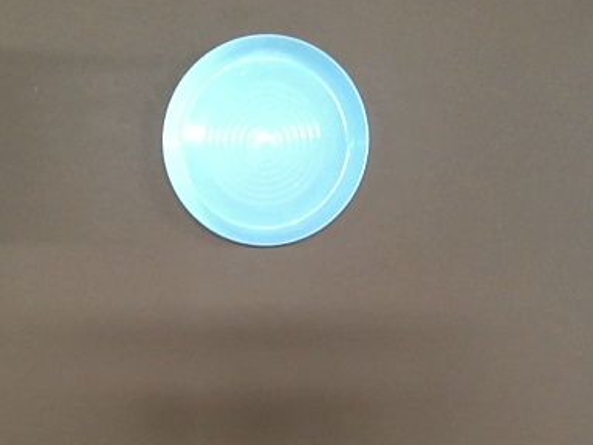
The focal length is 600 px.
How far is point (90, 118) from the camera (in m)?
0.55
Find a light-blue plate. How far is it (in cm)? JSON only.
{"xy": [265, 120], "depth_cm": 54.7}
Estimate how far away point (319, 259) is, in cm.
57.1
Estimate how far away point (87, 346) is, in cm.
58.7
